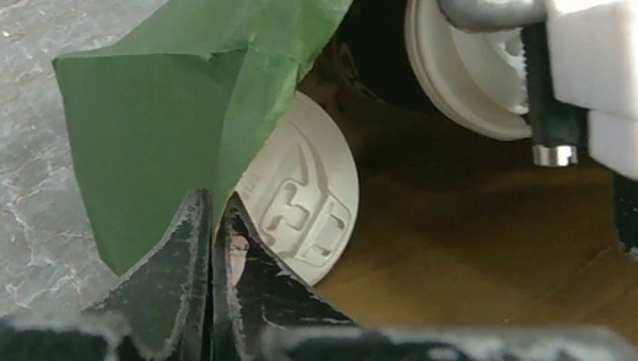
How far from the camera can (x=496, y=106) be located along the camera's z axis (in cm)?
22.9

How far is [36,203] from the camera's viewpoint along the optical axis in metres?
0.359

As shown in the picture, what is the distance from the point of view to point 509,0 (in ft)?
0.266

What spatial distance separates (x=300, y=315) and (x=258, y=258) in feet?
0.074

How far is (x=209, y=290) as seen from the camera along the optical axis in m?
0.094

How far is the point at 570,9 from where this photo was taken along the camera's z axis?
0.076 metres

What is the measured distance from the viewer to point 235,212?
125 mm

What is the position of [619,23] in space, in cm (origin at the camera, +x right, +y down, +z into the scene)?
(3.2, -1.7, 7.2)

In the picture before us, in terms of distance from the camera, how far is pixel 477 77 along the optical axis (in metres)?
0.224

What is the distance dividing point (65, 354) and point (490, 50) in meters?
0.207

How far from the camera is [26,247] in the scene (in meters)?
0.345

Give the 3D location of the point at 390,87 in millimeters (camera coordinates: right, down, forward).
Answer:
(31, -41, 282)

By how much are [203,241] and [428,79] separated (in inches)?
5.53

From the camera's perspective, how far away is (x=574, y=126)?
0.089m

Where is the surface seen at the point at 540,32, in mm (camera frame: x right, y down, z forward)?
(28, -19, 84)
